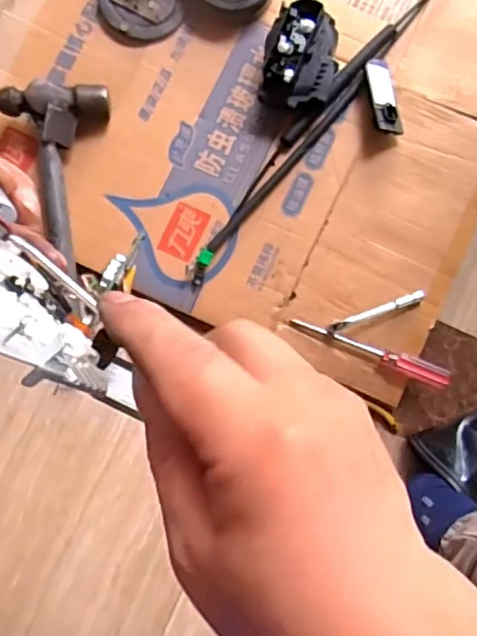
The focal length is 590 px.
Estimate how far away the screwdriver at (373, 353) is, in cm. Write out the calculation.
Opposite edges: (288, 321), (450, 381)
True span across the view ≈ 20.0 cm
Span in pixels = √((450 - 288)² + (381 - 321)²) = 173 px
Depth = focal length × true span / span in pixels = 590 × 20.0 / 173 = 68.2 cm
